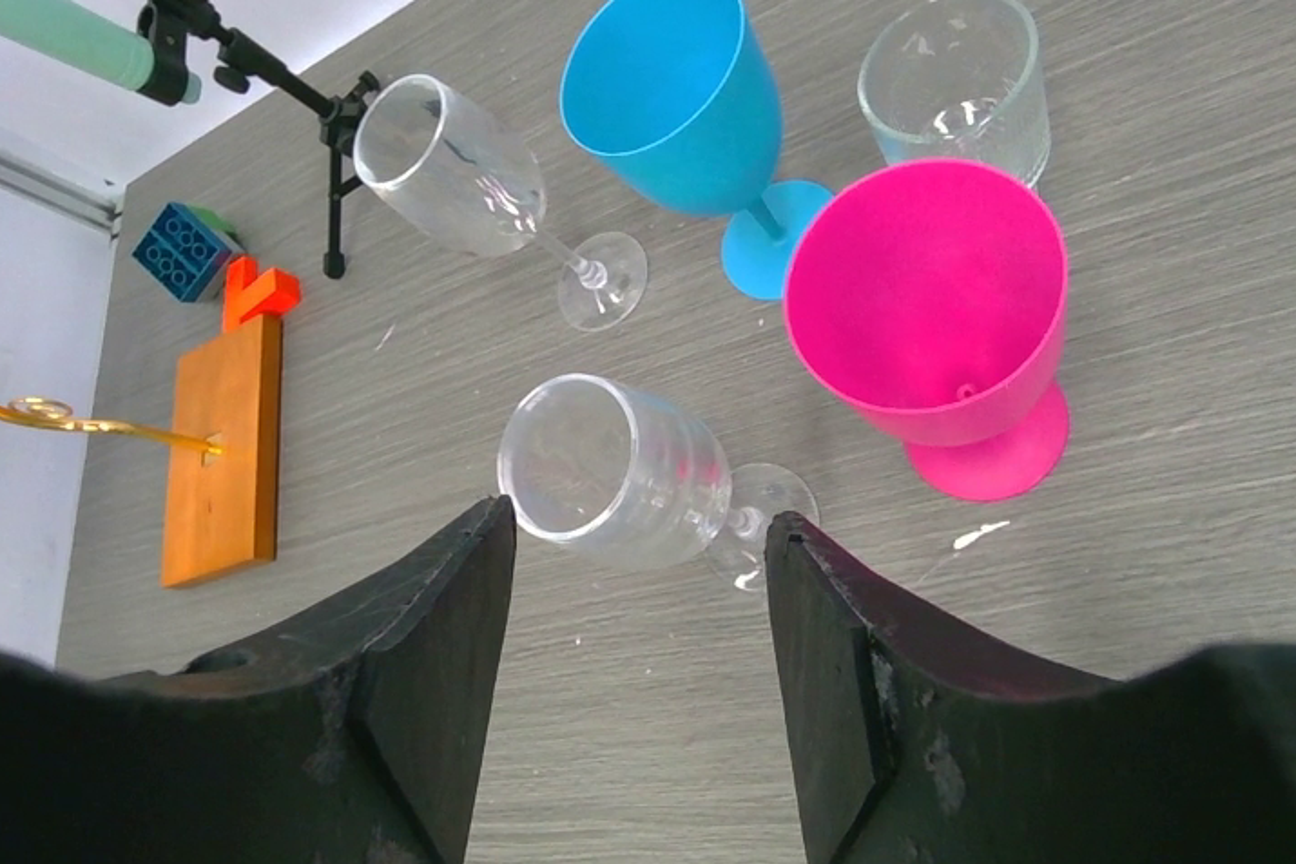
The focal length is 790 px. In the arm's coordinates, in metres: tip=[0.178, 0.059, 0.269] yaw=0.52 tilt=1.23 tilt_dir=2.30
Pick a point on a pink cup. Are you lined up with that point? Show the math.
Pink cup: pixel (927, 279)
Where the gripper would land if lowered straight down: (925, 613)
Error right in the image ≈ 0.034 m
Error up in the image ≈ 0.113 m
Image right, in the arm's axes = (cos(yaw), sin(yaw)) = (cos(0.52), sin(0.52)) = (0.868, 0.497)
Image up, in the arm's axes = (-sin(yaw), cos(yaw)) = (-0.497, 0.868)
Move = error right × image right + error up × image up = 0.034 × (0.868, 0.497) + 0.113 × (-0.497, 0.868) = (-0.027, 0.115) m
Target = tip + move = (0.178, 0.059) + (-0.027, 0.115) = (0.151, 0.174) m
Distance to move = √((-0.027)² + 0.115²) = 0.118 m
Lined up (within 0.02 m)? 0.118 ≥ 0.02, so no
